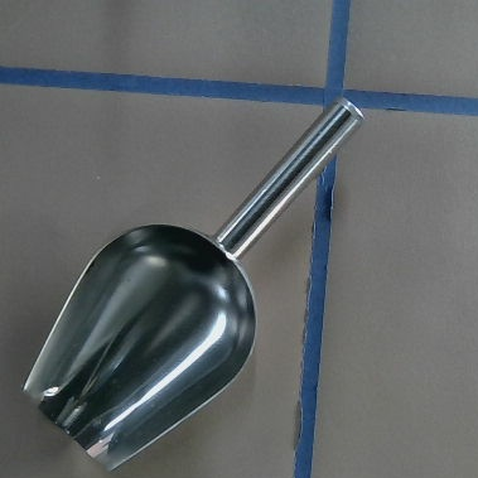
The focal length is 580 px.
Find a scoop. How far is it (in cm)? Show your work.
Pixel: (153, 333)
Opposite edges: (57, 423), (361, 119)
Size in pixels = sqrt((361 - 57)^2 + (423 - 119)^2) = 430 px
Physical size ≈ 23.4 cm
Depth = focal length * physical size / size in pixels = 580 * 23.4 / 430 = 31.6 cm
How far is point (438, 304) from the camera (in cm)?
33.8
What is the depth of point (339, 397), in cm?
34.1
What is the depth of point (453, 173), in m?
0.34
